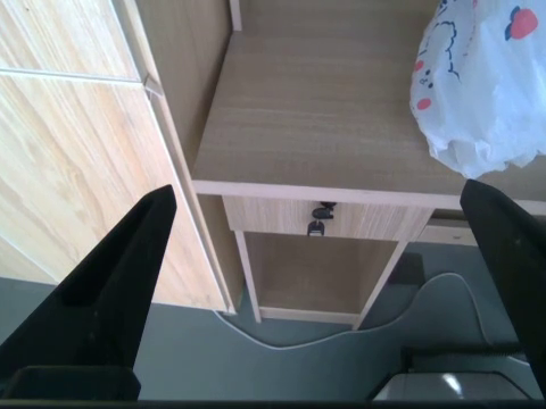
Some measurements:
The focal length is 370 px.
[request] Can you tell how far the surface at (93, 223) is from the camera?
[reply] Approximately 69.1 centimetres.
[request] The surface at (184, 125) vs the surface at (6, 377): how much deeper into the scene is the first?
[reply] Approximately 44.8 centimetres.
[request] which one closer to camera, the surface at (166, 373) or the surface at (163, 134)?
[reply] The surface at (163, 134).
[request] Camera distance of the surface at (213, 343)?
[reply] Approximately 104.9 centimetres.
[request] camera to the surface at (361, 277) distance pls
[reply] Approximately 96.8 centimetres.
